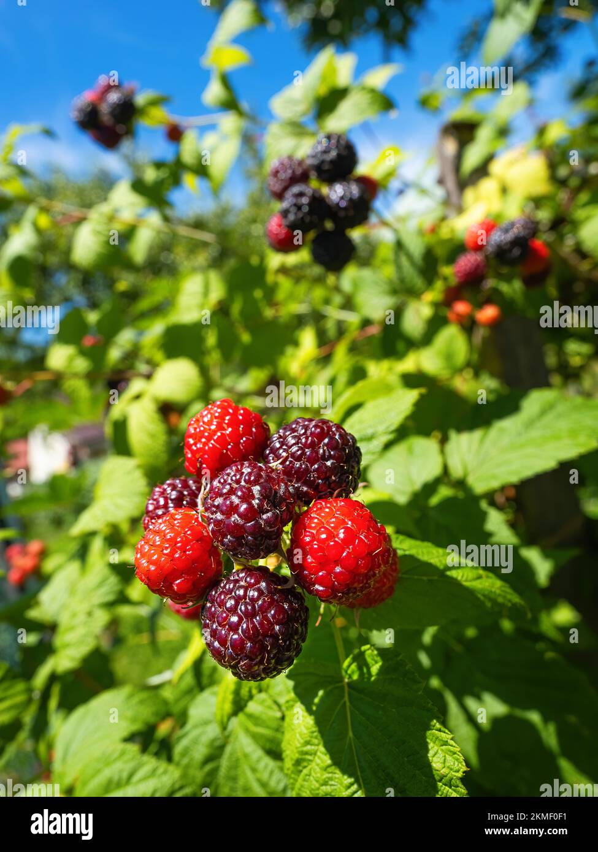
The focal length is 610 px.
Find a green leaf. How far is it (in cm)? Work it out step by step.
Position in the image: (365, 730)
Edges: (294, 696), (460, 776)
Size in the image = √((460 - 294)² + (776 - 696)²) = 184 px
Physical size ≈ 2.7 cm
Distance from the camera = focal length × physical size / size in the image = 610 × 2.7 / 184 = 9.0 cm
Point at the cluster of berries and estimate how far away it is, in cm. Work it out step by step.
Position in the image: (255, 532)
Edges: (245, 678), (281, 428)
Size in the image = √((281 - 245)² + (678 - 428)²) = 253 px
Physical size ≈ 3.5 cm
Distance from the camera = focal length × physical size / size in the image = 610 × 3.5 / 253 = 8.4 cm
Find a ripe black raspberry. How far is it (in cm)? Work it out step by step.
Position in the image: (254, 624)
Edges: (250, 568), (259, 680)
Size in the image = √((259 - 250)² + (680 - 568)²) = 112 px
Physical size ≈ 1.5 cm
Distance from the camera = focal length × physical size / size in the image = 610 × 1.5 / 112 = 8.2 cm
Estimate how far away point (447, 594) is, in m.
0.092
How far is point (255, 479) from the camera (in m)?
0.083
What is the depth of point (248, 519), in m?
0.079
